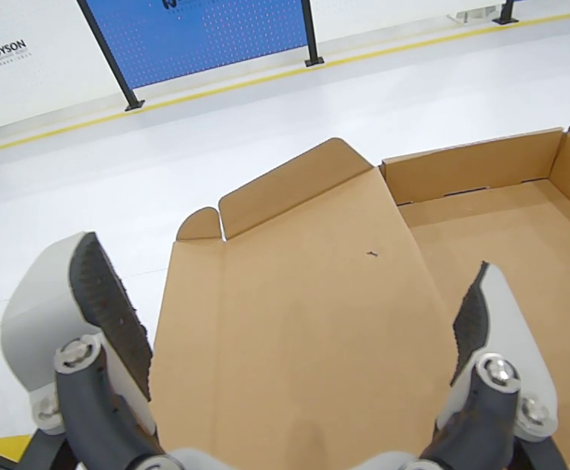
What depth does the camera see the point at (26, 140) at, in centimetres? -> Close to 271.4 cm.
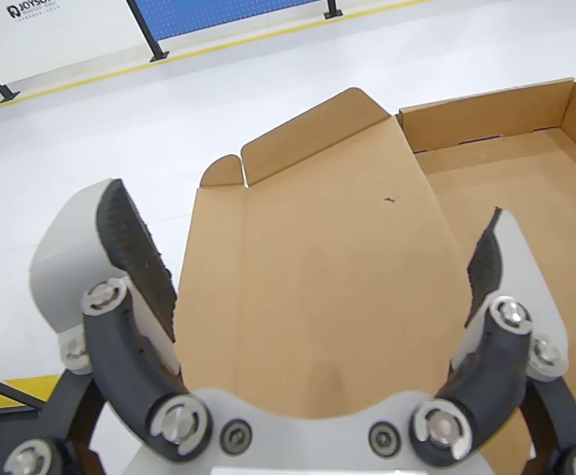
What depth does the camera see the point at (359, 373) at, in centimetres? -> Close to 25.6 cm.
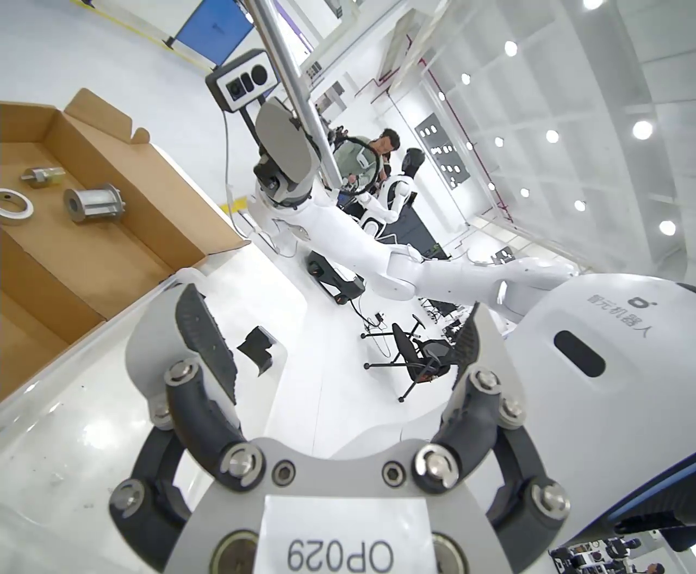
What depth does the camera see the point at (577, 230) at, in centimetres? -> Close to 461.0 cm.
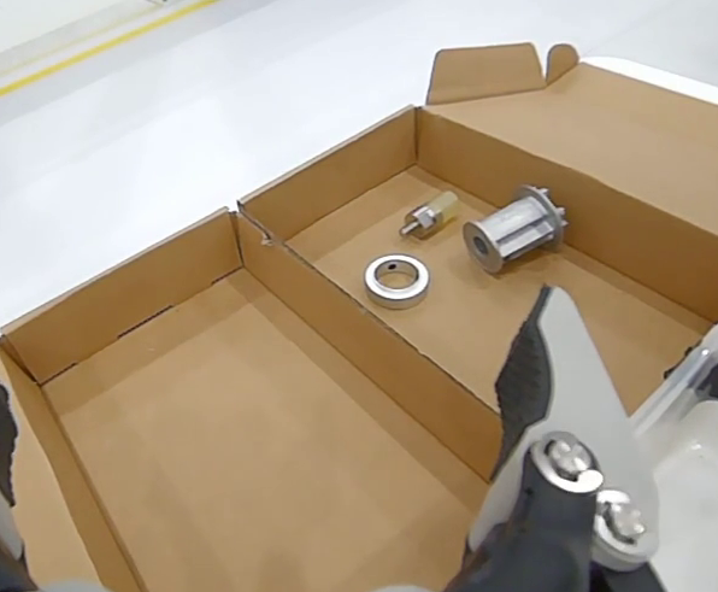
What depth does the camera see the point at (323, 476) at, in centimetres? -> Close to 37.9 cm.
